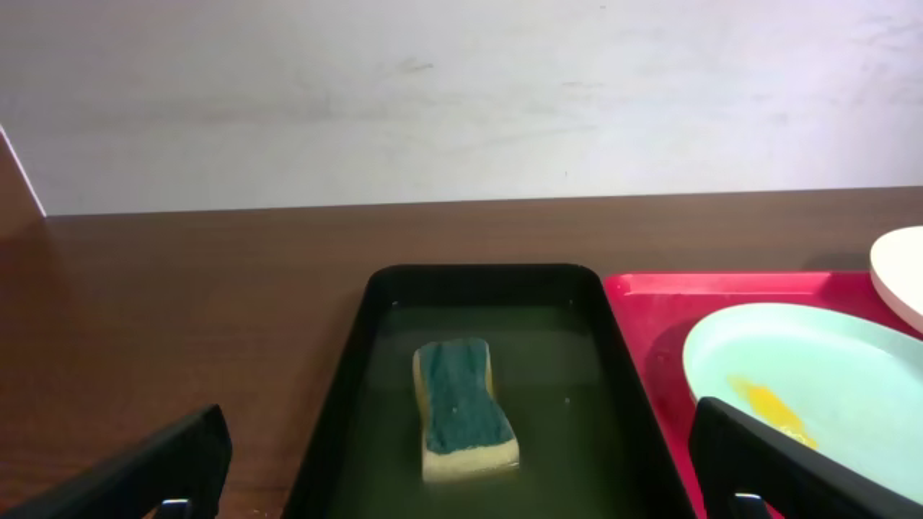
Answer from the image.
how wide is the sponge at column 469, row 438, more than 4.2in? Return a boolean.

false

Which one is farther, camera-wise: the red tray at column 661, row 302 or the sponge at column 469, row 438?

the red tray

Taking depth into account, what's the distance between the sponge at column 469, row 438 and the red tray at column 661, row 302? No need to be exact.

24cm

